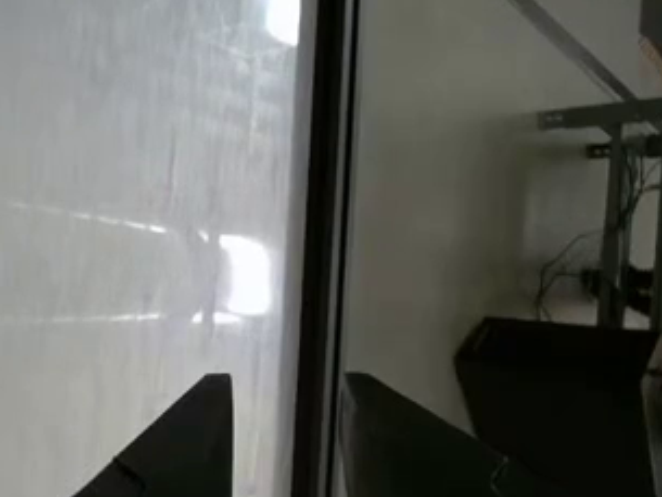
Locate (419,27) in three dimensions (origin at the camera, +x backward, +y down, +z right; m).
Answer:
(-2.188, -0.651, 0.253)

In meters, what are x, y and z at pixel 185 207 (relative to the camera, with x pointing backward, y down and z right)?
(-0.325, -0.019, -0.068)

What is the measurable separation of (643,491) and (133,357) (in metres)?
2.391

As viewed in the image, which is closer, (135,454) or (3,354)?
(135,454)

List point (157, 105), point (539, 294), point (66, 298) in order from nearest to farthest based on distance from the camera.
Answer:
point (66, 298)
point (157, 105)
point (539, 294)

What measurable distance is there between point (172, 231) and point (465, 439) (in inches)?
9.86

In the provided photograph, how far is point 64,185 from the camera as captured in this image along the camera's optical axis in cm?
27.2

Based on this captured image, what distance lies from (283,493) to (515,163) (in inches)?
98.28

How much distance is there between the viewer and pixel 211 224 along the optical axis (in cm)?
33.9

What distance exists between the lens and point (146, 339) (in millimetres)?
306

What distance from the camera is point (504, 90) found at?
104.93 inches

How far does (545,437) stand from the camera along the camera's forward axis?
7.821ft

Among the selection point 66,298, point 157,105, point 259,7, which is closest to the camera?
point 66,298

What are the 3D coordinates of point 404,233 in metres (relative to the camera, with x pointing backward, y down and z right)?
(-2.131, -0.042, 0.207)

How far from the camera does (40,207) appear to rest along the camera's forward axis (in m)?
0.262

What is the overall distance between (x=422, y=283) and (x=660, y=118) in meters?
1.226

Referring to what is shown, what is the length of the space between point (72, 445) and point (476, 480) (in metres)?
0.240

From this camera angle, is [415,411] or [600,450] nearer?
[415,411]

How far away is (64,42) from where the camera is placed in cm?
27.2

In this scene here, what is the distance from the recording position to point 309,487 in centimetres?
39.0

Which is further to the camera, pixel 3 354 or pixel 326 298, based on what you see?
pixel 326 298

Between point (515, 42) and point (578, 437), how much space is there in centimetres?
140.7

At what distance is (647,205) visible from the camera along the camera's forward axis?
3008mm
